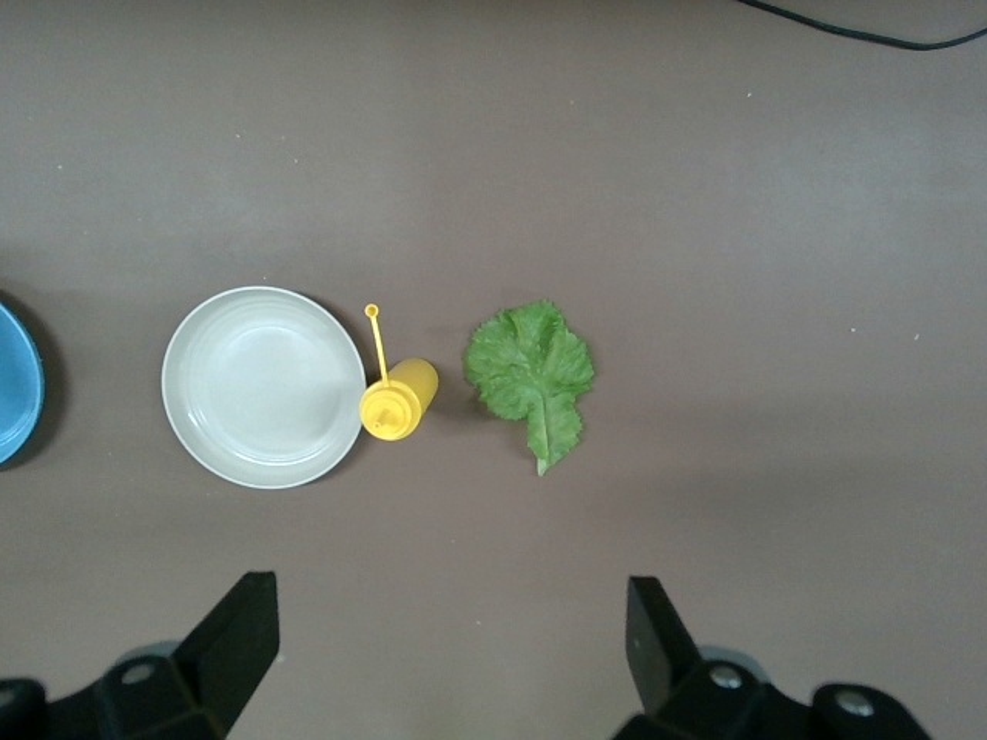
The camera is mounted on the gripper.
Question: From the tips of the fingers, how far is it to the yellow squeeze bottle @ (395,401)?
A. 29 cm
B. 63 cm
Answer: A.

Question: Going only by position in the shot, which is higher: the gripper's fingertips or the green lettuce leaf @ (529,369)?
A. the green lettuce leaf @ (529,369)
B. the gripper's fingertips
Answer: A.

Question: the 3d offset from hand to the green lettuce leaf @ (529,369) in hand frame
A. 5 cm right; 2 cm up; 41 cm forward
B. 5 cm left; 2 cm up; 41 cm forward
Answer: A.

